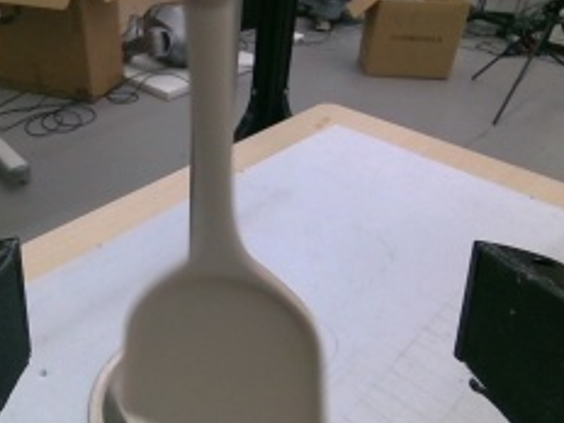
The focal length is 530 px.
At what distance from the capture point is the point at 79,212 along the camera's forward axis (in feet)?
5.181

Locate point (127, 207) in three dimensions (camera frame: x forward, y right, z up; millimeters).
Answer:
(538, -162, 4)

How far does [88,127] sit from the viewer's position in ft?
6.775

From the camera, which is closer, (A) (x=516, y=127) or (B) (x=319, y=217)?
(B) (x=319, y=217)

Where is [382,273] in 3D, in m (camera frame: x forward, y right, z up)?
(0.491, 0.087, -0.056)

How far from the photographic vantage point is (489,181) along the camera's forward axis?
26.30 inches

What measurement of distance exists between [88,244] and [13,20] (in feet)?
6.875

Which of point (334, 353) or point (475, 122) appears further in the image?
point (475, 122)

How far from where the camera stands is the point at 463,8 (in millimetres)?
2693

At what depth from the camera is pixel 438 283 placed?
0.490 metres

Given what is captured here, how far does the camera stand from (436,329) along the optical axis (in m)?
0.439

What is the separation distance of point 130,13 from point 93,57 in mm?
570

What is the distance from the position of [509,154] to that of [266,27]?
1.318 m

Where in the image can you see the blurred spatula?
(222,356)

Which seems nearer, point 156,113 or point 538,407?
point 538,407

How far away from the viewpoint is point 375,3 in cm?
271.6

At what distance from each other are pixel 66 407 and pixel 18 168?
1518 millimetres

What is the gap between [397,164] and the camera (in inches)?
26.37
